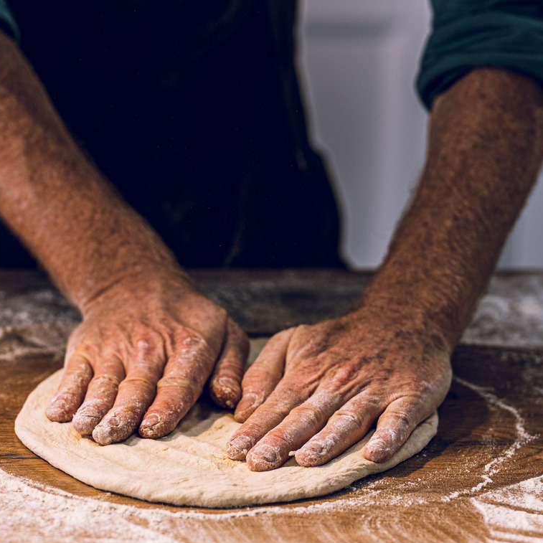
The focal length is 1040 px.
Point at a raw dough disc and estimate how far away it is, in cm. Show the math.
Pixel: (191, 460)
Endpoints: (19, 436), (414, 453)
Apparent span = sqrt((414 - 19)^2 + (453 - 436)^2) = 395 px
Actual span ≈ 24.0 cm
Distance = focal length * actual span / apparent span = 1040 * 24.0 / 395 = 63.2 cm
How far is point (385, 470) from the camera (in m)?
0.646
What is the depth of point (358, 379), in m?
0.709
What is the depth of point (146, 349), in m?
0.736
